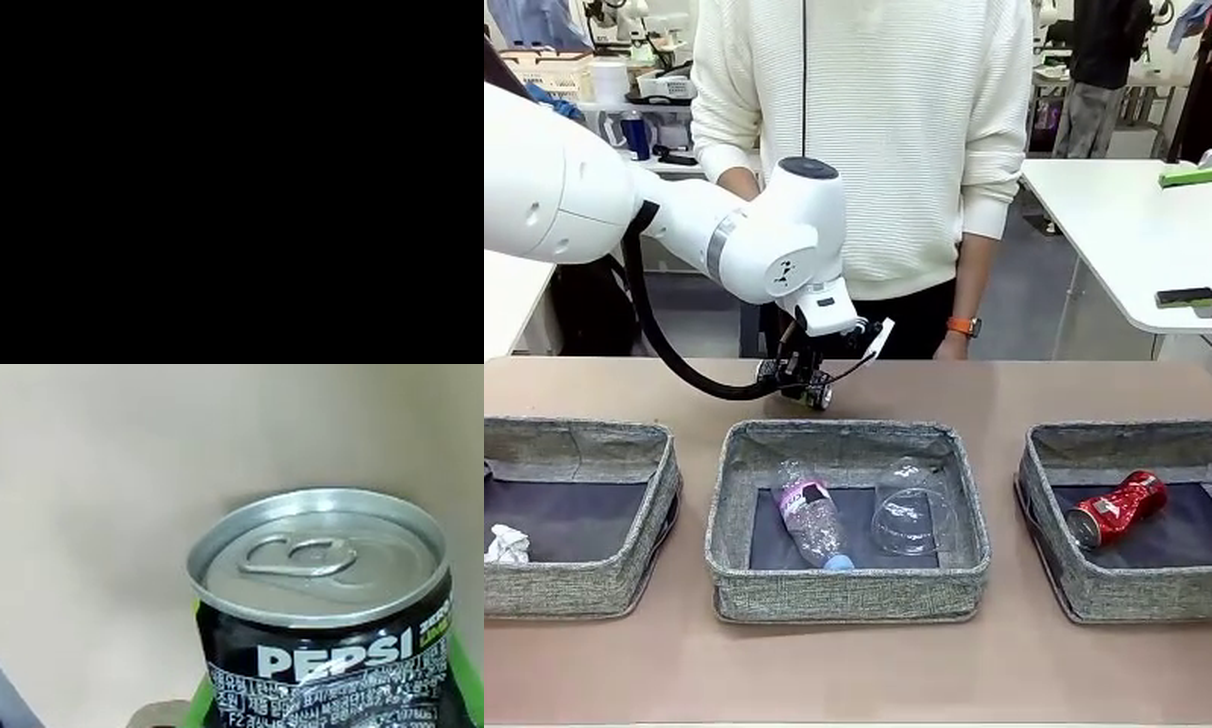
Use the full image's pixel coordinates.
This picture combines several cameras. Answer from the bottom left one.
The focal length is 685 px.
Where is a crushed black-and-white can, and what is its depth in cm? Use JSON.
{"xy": [324, 621], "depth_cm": 11.2}
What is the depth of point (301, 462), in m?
0.151
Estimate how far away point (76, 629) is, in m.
0.189
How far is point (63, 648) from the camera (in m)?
0.194
